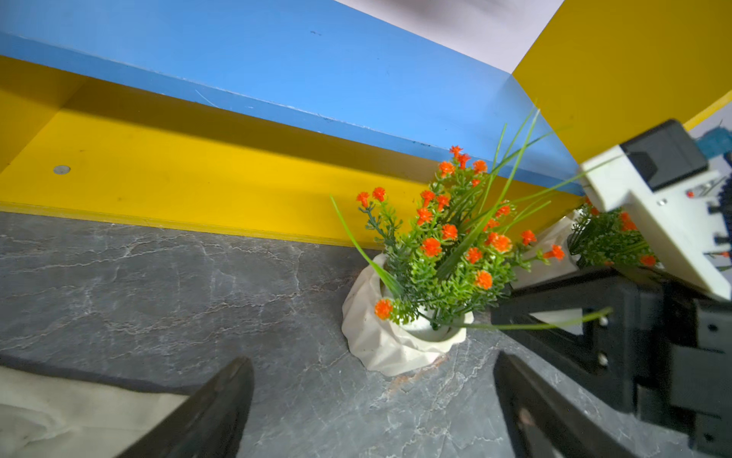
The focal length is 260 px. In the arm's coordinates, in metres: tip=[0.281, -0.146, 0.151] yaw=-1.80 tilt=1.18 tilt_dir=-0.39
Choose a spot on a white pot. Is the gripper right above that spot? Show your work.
White pot: pixel (380, 348)
Going straight down, the gripper lands at: (303, 410)
Gap right in the picture ≈ 0.042 m
Gap up in the picture ≈ 0.032 m
Picture right, in the arm's axes = (cos(yaw), sin(yaw)) = (cos(-1.80), sin(-1.80)) = (-0.227, -0.974)
Picture up, in the arm's axes = (-sin(yaw), cos(yaw)) = (0.974, -0.227)
Move = gap right × picture right + gap up × picture up = 0.042 × (-0.227, -0.974) + 0.032 × (0.974, -0.227) = (0.022, -0.048) m
Goal = tip + move = (0.281, -0.146) + (0.022, -0.048) = (0.303, -0.194) m
Length of the move = √(0.022² + (-0.048)²) = 0.053 m
Lined up (within 0.02 m)? 0.053 ≥ 0.02, so no
